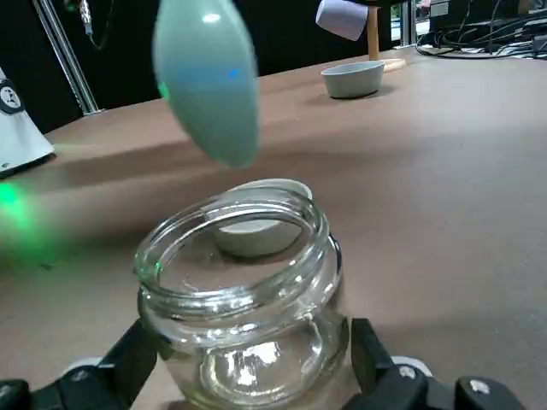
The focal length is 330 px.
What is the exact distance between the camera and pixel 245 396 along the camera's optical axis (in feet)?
0.433

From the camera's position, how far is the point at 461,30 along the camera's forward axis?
0.889 meters

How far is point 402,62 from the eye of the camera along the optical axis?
0.788m

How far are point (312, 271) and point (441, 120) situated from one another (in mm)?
342

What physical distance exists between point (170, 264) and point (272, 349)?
0.108 metres

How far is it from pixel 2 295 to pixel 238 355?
0.223m

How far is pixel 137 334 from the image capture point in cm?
12.3

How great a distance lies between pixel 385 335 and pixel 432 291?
39 mm

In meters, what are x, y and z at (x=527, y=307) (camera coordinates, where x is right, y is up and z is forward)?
(0.117, -0.047, 0.152)

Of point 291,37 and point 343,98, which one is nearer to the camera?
point 343,98

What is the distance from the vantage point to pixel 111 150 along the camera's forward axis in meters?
0.611

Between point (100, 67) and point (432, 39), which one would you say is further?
point (100, 67)

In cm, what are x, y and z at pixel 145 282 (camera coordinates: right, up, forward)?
(-5.9, -3.5, 15.1)

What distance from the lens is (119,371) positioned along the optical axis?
0.107m

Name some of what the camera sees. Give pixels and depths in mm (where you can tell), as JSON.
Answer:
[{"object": "pale mint-green plastic spoon", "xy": [207, 81], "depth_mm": 185}, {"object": "small clear glass spice bottle", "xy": [243, 316]}]

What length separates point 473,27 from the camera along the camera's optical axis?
861 mm

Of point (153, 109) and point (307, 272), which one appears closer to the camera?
point (307, 272)

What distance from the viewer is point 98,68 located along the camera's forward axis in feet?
3.825
